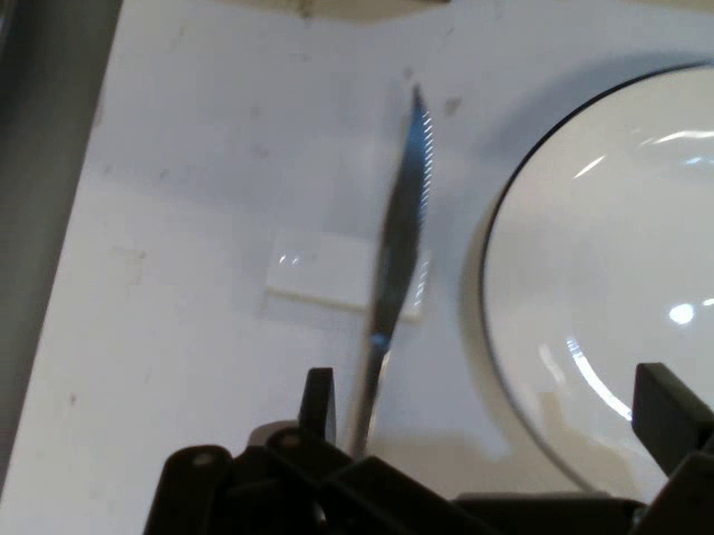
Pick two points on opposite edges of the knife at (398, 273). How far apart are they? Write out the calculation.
Real size ~ 1.6 cm
Edges: (375, 269), (412, 276)
Apparent size = sqrt((412 - 375)**2 + (276 - 269)**2) = 38 px
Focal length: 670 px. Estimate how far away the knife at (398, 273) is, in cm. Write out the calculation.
Distance from the camera = focal length * real size / apparent size = 670 * 1.6 / 38 = 28.2 cm
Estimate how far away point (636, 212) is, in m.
0.28
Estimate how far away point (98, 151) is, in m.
0.35
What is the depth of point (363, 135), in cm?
32.2
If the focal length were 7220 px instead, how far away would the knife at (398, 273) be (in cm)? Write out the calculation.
Distance from the camera = focal length * real size / apparent size = 7220 * 1.6 / 38 = 304.0 cm
